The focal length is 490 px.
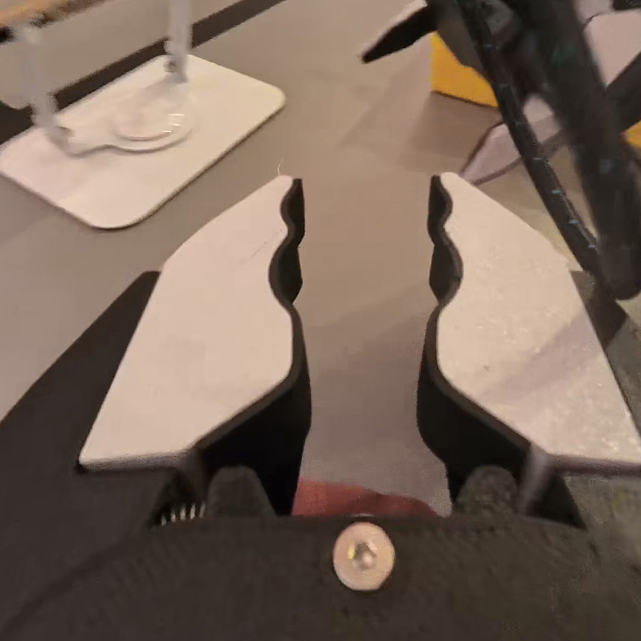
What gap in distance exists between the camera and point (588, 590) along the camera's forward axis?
51mm

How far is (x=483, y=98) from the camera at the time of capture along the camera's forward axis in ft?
1.427

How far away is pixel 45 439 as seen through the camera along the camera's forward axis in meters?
0.072

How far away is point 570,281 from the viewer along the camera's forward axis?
0.281ft

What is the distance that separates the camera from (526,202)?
1.241 feet

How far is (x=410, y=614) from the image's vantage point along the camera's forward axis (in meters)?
0.051

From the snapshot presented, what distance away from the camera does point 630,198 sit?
0.067 metres
